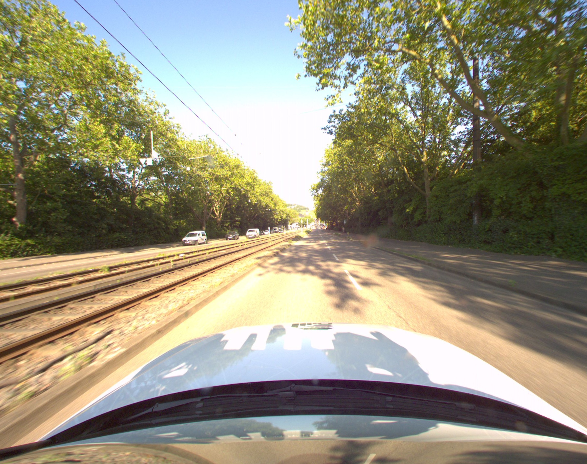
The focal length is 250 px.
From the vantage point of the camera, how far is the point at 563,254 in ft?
27.9

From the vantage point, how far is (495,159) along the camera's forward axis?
1321cm

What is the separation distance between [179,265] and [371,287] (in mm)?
8287

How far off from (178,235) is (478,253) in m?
38.8

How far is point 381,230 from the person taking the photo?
34200 millimetres

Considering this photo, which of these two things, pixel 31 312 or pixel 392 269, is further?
pixel 392 269

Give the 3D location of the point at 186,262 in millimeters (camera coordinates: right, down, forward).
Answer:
(-4777, 1364, 11616)

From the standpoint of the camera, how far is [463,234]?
49.0ft

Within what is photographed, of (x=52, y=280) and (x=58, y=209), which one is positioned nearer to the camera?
(x=52, y=280)

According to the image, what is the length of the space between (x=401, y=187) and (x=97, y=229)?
28.8 metres

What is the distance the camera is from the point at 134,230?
29557 millimetres

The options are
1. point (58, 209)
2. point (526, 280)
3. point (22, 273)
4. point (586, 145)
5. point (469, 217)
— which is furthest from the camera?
point (58, 209)

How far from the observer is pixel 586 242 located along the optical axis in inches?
303

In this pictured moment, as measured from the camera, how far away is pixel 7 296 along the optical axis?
674 cm

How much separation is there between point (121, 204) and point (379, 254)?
84.1 feet

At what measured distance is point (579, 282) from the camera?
5481mm

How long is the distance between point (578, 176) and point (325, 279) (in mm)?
9633

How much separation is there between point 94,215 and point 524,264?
1259 inches

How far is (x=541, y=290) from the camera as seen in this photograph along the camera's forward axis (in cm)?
506

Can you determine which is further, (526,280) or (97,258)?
(97,258)

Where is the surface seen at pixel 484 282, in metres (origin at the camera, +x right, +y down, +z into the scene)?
(5.24, 1.35, 6.52)

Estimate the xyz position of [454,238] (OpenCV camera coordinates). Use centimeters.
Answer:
(1041, 41, 1548)

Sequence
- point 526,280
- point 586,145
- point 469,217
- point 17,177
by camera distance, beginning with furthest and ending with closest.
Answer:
point 17,177 > point 469,217 > point 586,145 > point 526,280
